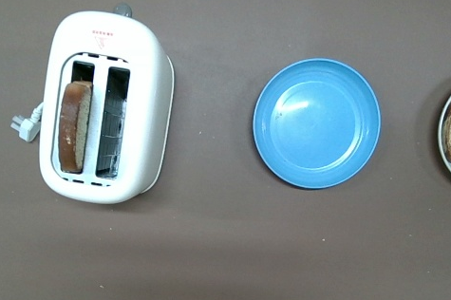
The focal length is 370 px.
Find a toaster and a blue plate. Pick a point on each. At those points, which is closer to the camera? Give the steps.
Toaster: pixel (103, 50), depth ≈ 41.9 cm
Blue plate: pixel (317, 112), depth ≈ 58.1 cm
Depths: 41.9 < 58.1
Answer: toaster
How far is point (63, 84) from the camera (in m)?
0.425
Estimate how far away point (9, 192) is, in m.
0.600
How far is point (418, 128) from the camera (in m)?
0.594
